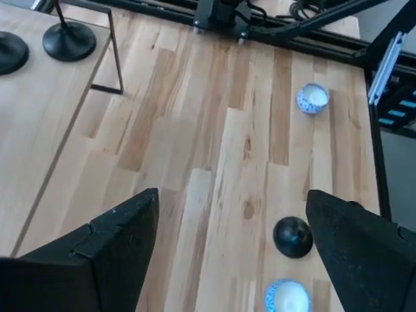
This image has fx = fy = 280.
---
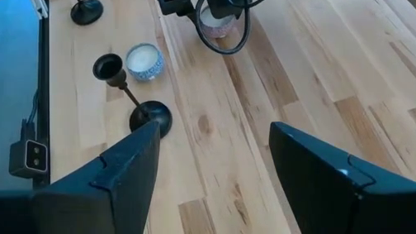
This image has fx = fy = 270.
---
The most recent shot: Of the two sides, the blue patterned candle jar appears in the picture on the left.
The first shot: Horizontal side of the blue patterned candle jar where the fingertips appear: left
